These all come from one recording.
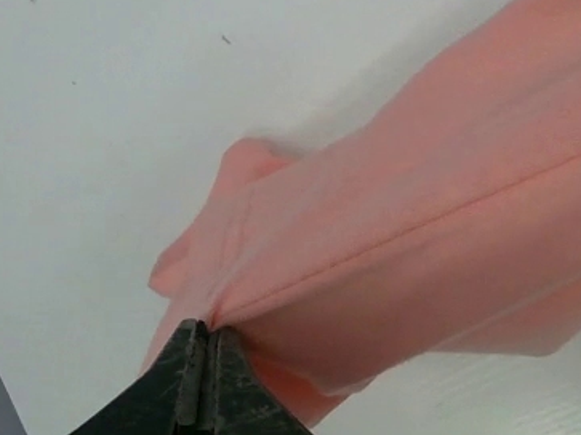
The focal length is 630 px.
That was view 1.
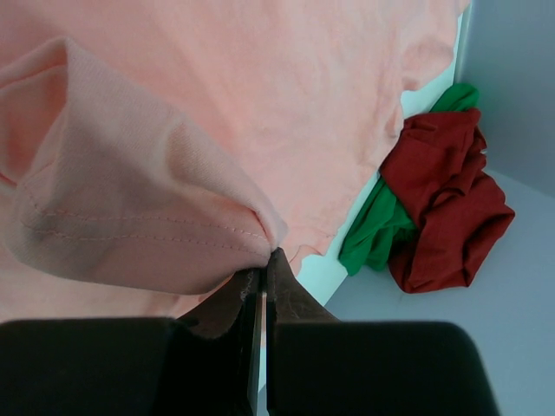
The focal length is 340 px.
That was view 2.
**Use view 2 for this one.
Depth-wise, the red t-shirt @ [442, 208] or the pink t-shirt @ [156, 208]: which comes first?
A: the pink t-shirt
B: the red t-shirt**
A: the pink t-shirt

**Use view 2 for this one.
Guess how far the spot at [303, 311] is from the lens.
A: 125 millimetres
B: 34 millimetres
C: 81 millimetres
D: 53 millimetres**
C: 81 millimetres

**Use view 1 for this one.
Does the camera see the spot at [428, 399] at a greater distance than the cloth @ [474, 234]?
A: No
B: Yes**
B: Yes

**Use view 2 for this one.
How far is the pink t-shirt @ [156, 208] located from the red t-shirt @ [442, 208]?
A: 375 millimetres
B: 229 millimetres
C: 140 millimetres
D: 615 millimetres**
A: 375 millimetres

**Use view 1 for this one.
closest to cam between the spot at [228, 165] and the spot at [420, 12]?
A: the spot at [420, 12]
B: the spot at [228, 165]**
A: the spot at [420, 12]

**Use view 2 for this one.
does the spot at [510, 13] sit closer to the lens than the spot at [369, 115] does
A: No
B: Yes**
A: No

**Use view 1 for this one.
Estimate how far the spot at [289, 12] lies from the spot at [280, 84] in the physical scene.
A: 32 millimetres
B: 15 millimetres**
A: 32 millimetres

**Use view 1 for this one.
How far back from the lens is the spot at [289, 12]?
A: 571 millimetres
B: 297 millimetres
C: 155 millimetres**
B: 297 millimetres

